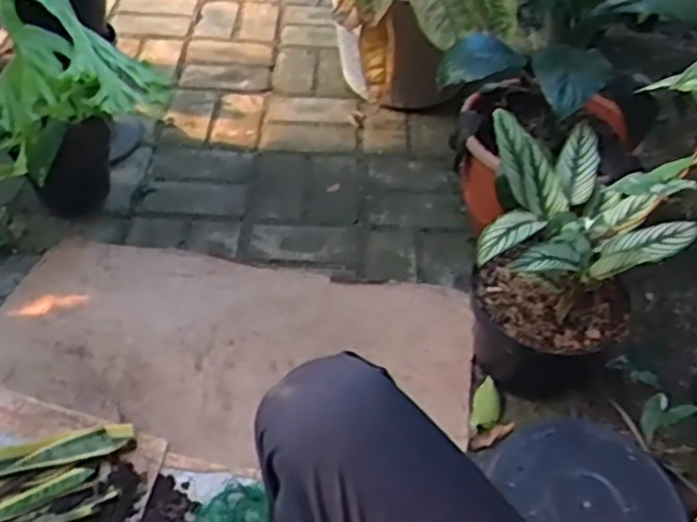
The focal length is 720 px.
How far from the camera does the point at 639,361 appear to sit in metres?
1.061

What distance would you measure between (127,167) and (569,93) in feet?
2.706

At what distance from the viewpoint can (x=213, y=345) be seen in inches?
41.49

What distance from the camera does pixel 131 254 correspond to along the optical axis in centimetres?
120.2

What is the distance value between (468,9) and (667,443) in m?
0.838

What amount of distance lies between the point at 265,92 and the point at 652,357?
96.1 cm

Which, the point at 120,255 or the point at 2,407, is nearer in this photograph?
the point at 2,407

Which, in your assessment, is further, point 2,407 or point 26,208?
point 26,208

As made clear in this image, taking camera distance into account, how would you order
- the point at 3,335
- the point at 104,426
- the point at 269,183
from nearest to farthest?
the point at 104,426 → the point at 3,335 → the point at 269,183

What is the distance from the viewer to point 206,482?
930mm

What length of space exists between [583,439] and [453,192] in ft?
1.819

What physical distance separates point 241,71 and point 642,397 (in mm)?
1086

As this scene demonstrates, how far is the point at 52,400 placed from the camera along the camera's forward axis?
1005 mm

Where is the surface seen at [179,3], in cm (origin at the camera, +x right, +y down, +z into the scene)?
(-43.8, -66.9, 185.6)

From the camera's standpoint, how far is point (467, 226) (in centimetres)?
130.6

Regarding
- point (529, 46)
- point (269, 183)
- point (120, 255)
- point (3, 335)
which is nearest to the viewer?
point (3, 335)

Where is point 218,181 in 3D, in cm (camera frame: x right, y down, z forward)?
(-24.8, -15.2, 136.3)

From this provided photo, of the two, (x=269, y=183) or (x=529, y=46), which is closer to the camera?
(x=269, y=183)

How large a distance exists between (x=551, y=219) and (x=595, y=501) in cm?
35.9

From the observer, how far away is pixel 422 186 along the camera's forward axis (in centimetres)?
139.9

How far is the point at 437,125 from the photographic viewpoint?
1489 millimetres

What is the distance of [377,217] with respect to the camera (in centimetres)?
132.9

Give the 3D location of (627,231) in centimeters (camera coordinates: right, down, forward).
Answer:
(33.7, -3.5, 87.1)
